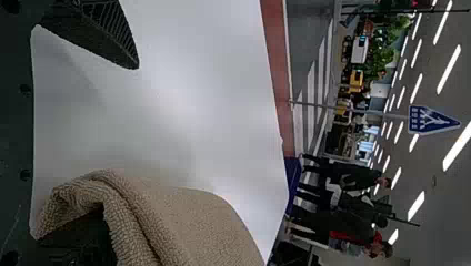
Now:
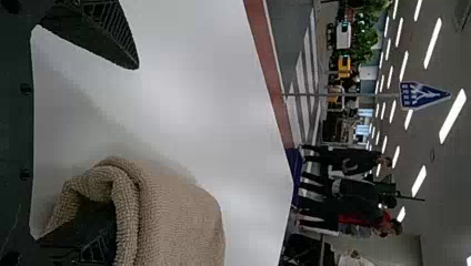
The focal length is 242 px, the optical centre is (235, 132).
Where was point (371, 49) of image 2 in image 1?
[385, 67]
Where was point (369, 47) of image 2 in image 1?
[383, 64]
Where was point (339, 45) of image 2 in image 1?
[354, 59]
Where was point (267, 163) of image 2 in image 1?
[264, 174]
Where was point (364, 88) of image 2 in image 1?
[374, 104]
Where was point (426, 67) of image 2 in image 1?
[438, 92]
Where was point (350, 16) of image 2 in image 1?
[369, 30]
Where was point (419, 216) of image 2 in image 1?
[411, 241]
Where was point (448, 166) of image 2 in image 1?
[447, 195]
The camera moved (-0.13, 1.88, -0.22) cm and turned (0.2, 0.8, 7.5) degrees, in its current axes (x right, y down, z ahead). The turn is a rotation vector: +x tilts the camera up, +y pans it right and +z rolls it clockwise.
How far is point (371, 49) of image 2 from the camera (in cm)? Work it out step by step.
In image 1: (385, 67)
Lens distortion: small
Corrected for the turn = (385, 67) rotated by (-0.2, -0.8, -7.5) degrees = (371, 50)
Parallax in y = 50 − 49 = 1 px, too small to triangulate
Depth ≈ 721.8 cm
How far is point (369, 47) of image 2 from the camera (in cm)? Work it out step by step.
In image 1: (383, 64)
Lens distortion: small
Corrected for the turn = (383, 64) rotated by (-0.2, -0.8, -7.5) degrees = (368, 47)
Parallax in x = 368 − 369 = -1 px, too small to triangulate
Depth ≈ 720.4 cm
